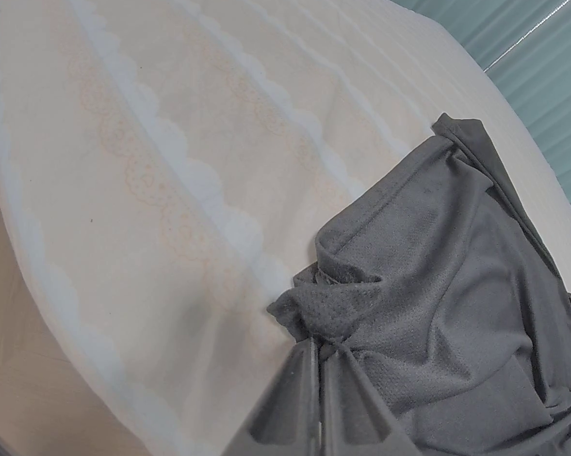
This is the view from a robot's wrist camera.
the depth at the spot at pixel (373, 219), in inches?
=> approximately 5.6 inches
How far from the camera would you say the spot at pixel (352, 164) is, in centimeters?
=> approximately 15.5 centimeters
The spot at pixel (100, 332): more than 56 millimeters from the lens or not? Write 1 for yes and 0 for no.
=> 1
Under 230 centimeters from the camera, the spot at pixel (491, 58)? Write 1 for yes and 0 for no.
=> 1
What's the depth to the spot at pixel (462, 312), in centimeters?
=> approximately 14.1 centimeters
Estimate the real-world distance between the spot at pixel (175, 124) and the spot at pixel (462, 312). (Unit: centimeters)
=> approximately 20.9 centimeters
